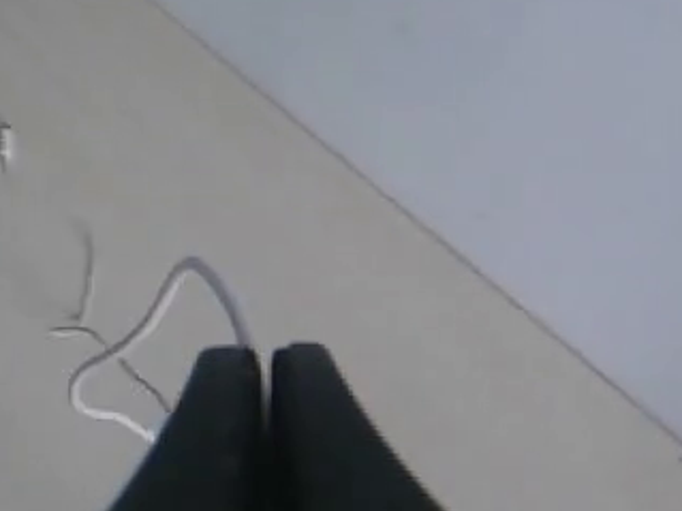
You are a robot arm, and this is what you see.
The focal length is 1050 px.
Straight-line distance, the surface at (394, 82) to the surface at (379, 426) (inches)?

7.2 inches.

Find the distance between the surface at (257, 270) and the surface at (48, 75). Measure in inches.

8.1 inches.

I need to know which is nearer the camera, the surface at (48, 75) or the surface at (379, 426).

The surface at (379, 426).

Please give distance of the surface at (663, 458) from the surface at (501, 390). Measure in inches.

3.4 inches.

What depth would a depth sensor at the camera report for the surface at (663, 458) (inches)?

22.7 inches.

